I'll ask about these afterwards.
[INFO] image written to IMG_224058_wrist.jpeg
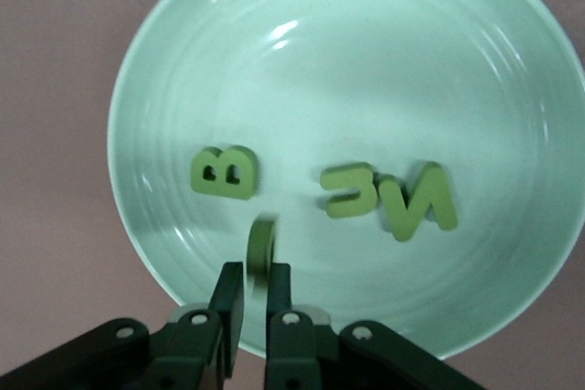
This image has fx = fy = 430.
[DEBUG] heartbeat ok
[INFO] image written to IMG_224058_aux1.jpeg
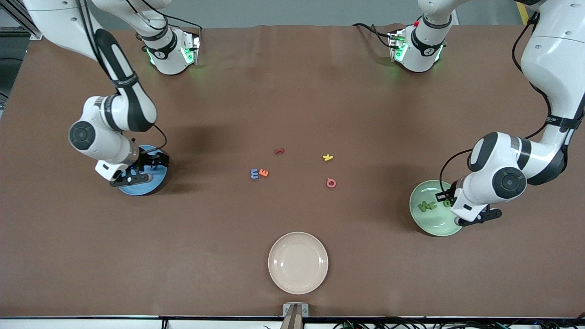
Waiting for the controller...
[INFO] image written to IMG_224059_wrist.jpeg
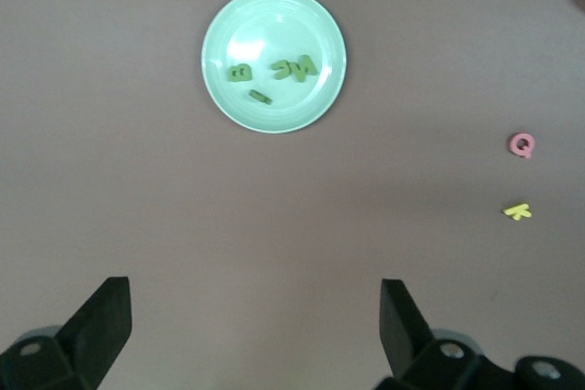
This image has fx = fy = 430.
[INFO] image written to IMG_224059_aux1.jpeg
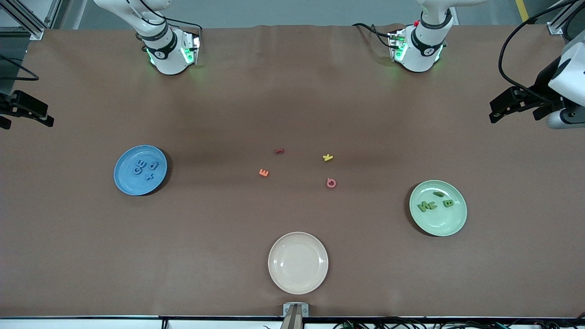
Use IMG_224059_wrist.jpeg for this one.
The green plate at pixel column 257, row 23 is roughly 20.3 centimeters across.
